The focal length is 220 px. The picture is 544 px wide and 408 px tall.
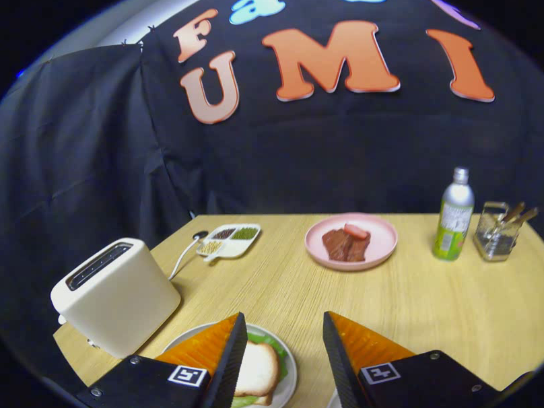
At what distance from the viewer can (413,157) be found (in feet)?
1.701

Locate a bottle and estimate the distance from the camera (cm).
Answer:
[455, 214], 26.6 cm

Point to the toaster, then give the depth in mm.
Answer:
(117, 295), 248 mm

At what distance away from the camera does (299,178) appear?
0.744 m

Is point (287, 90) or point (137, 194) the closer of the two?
point (287, 90)

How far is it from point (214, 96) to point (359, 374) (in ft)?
3.072

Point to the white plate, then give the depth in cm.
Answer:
[279,390], 16.7 cm

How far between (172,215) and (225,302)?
2.754ft

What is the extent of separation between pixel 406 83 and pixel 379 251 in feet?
1.705

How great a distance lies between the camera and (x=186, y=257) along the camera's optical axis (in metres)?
0.571

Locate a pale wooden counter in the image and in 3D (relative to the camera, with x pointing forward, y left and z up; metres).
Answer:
(420, 298), at (0.255, -0.229, -0.162)

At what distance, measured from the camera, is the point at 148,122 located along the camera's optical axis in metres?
0.949

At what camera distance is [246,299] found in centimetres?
36.5

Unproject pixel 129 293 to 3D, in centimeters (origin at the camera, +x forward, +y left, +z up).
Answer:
(27.0, 23.1, -15.4)

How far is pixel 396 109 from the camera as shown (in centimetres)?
48.5

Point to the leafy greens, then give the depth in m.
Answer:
(277, 346), 0.233 m

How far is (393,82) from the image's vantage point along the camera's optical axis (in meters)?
0.447

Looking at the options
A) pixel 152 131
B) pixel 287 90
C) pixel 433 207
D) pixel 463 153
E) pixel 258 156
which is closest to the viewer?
pixel 463 153

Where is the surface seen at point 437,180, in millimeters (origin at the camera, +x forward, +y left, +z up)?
(503, -468, 92)

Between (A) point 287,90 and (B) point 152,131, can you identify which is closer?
(A) point 287,90

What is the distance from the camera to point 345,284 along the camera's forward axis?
13.48 inches

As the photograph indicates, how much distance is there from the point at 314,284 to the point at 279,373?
0.660 feet
